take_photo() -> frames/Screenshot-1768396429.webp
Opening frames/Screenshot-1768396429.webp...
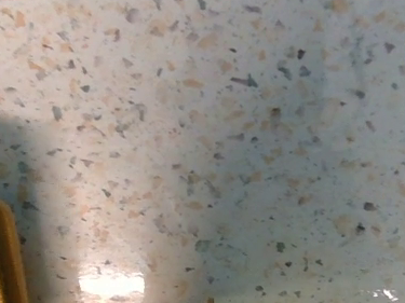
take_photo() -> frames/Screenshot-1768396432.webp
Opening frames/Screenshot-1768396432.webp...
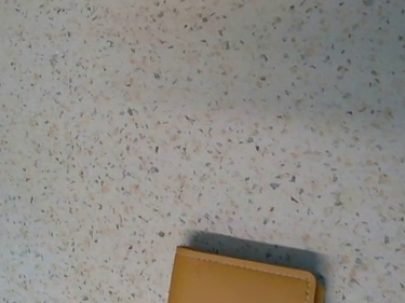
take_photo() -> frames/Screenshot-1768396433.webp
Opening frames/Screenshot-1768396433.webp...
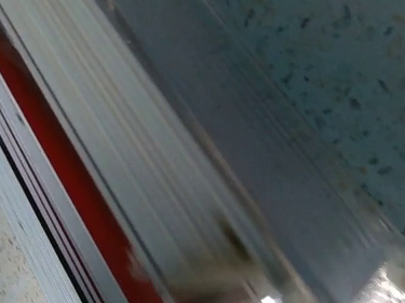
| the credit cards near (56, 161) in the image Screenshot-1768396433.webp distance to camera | 10cm |
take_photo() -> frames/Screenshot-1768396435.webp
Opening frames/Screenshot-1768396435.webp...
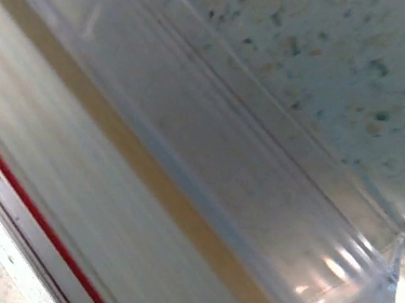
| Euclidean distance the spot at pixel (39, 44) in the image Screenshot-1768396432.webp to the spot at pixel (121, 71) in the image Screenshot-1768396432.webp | 7cm |
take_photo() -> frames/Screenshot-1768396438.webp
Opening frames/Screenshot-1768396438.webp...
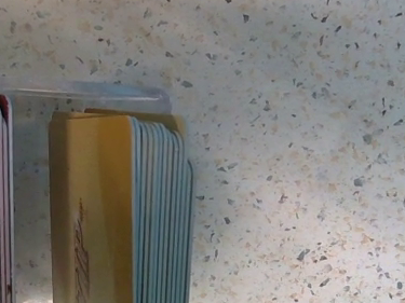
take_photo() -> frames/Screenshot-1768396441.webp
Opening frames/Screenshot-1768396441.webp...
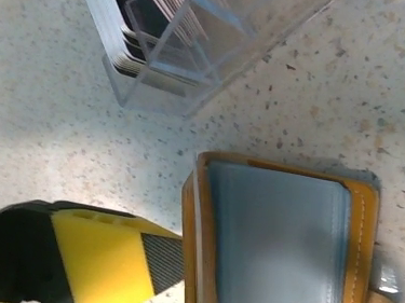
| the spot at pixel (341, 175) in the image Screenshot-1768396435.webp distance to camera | 11cm |
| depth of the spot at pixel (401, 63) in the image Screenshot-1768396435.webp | 9cm |
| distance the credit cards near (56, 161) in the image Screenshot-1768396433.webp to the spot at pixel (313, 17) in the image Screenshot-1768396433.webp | 7cm |
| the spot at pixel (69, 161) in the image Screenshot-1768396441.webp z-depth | 31cm |
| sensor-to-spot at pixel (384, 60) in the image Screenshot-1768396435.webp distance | 9cm |
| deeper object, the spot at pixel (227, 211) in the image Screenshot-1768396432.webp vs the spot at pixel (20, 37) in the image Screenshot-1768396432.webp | the spot at pixel (20, 37) in the image Screenshot-1768396432.webp |
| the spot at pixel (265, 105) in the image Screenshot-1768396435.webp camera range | 12cm |
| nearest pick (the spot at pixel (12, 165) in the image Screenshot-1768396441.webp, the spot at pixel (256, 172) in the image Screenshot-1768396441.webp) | the spot at pixel (256, 172) in the image Screenshot-1768396441.webp |
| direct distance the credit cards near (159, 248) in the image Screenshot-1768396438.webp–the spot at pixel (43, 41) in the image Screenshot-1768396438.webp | 10cm |
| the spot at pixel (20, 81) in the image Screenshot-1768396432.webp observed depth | 30cm |
